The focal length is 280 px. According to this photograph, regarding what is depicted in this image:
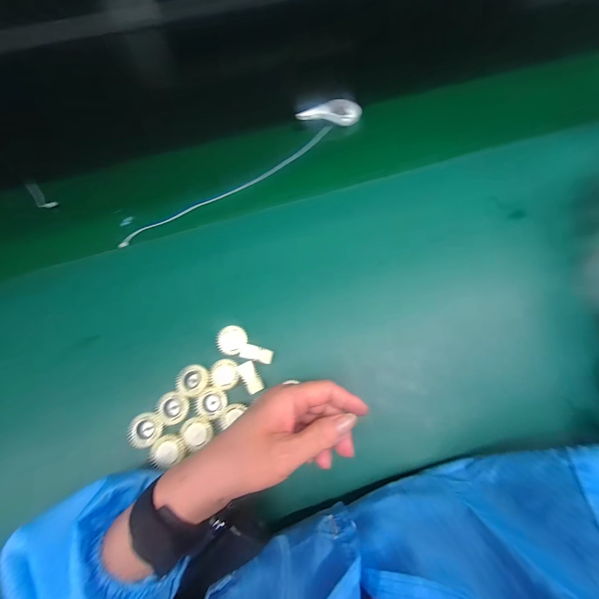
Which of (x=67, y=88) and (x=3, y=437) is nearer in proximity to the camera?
(x=3, y=437)

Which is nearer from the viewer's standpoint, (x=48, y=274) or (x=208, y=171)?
(x=48, y=274)

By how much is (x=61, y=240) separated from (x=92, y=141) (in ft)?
1.079

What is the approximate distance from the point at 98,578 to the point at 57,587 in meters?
0.023

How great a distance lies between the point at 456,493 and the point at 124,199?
106.6 centimetres

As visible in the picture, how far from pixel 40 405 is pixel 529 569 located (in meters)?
0.743

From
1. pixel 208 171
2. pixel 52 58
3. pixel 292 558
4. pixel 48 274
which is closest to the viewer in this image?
pixel 292 558

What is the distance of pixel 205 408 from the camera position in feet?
0.964

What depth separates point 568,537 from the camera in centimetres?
18.0

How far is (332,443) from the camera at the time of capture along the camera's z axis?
20.9 centimetres

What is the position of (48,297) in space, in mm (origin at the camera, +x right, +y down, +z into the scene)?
(-528, -3, 595)

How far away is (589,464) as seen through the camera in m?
0.204

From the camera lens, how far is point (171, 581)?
0.221 metres

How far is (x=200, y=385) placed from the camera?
294 mm

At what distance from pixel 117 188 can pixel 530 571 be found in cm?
111.2

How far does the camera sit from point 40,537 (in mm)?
203

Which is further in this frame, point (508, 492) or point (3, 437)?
point (3, 437)

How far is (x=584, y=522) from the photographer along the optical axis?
0.179m

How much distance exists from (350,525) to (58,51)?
1148mm

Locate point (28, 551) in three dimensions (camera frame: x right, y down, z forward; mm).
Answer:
(-191, 178, 200)

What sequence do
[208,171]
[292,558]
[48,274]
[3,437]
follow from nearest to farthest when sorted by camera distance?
[292,558], [3,437], [48,274], [208,171]

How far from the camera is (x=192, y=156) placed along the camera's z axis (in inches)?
39.74

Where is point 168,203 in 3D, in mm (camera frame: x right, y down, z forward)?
(-463, -339, 1002)
